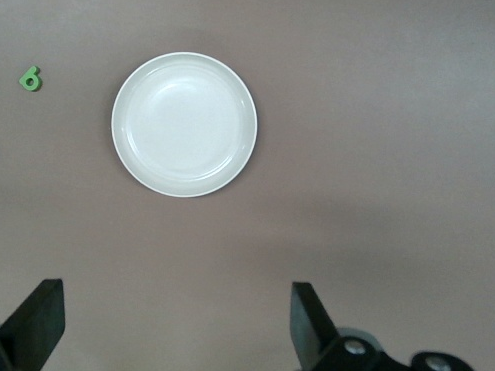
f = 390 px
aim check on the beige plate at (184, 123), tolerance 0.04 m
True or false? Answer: False
